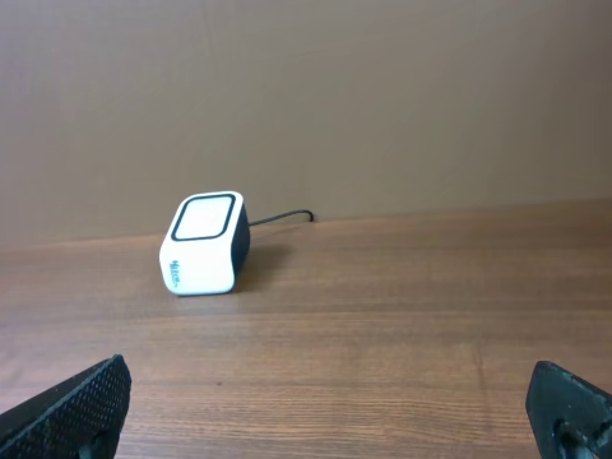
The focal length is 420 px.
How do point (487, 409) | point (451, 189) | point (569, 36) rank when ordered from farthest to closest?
1. point (451, 189)
2. point (569, 36)
3. point (487, 409)

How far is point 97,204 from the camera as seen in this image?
0.698m

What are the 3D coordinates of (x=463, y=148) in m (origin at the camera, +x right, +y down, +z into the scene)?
(0.219, -0.112, 0.560)

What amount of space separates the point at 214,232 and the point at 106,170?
0.924 ft

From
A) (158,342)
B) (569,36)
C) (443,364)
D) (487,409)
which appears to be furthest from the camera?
(569,36)

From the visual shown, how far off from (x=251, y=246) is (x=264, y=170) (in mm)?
116

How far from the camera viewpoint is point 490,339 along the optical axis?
0.357m

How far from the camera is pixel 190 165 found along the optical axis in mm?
639

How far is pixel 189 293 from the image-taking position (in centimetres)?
50.2

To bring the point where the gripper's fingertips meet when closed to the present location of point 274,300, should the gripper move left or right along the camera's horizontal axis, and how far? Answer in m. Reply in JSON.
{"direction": "left", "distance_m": 0.040}

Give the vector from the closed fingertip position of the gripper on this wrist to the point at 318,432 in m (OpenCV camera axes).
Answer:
(0.004, 0.114, 0.207)

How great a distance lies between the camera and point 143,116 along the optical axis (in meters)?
0.616

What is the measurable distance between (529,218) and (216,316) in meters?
0.426

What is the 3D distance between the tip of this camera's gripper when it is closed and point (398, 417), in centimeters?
24.0

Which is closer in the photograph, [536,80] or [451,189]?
[536,80]

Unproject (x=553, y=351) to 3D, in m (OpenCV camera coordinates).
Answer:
(0.207, 0.102, 0.332)

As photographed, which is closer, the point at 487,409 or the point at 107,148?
the point at 487,409

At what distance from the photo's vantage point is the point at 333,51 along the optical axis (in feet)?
1.747

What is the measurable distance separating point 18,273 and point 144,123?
301 millimetres

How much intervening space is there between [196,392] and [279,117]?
376mm

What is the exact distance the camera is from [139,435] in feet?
1.078

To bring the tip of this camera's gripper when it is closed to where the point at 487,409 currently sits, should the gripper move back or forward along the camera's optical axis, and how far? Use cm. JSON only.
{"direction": "forward", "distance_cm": 19.9}

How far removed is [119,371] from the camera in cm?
9.3

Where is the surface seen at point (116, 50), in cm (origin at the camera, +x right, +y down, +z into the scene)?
(-25.9, -24.6, 57.9)

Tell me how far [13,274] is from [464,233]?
0.665 metres

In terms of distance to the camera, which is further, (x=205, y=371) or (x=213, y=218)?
(x=213, y=218)

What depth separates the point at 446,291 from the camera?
1.415 ft
